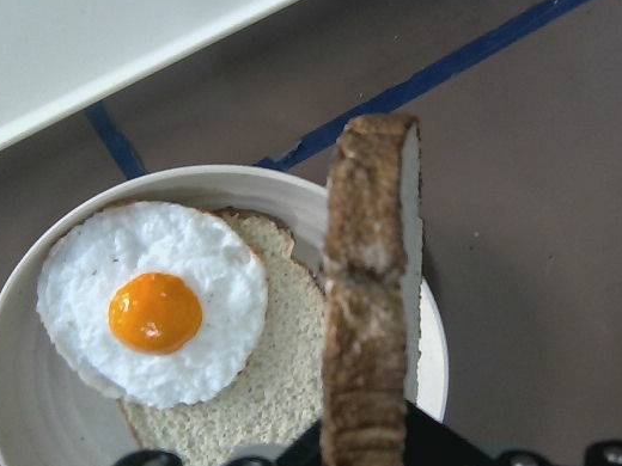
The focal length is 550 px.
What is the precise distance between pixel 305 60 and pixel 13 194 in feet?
0.452

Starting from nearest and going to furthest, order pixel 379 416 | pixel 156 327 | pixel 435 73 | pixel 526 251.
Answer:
1. pixel 379 416
2. pixel 156 327
3. pixel 435 73
4. pixel 526 251

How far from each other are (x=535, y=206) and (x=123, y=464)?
22.0cm

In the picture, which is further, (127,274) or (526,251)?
(526,251)

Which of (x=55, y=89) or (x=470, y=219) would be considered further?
(x=470, y=219)

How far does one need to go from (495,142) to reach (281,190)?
105mm

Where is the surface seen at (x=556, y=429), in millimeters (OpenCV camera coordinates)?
(131, 105, 293)

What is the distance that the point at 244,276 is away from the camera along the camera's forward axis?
0.232 meters

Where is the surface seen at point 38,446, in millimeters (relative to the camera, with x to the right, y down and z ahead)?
(-119, 94, 250)

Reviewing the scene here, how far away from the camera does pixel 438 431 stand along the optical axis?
0.419 ft

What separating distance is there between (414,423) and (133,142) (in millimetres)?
170

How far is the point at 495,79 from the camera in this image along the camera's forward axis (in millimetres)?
248

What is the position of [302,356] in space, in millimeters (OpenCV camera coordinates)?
(-4, 56, 251)

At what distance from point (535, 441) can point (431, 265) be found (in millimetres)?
117

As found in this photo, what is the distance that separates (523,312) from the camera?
0.276 meters

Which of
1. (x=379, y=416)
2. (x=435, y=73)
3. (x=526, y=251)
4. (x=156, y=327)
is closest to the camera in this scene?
(x=379, y=416)

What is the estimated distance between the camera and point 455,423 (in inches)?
11.25

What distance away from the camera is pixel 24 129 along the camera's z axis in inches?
8.99

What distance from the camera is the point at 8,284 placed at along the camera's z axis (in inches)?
8.76

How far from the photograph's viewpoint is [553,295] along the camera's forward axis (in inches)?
10.83

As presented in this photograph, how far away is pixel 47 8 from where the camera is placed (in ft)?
0.736

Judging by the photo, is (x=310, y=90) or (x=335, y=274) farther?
(x=310, y=90)

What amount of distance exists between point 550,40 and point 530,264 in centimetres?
10.7
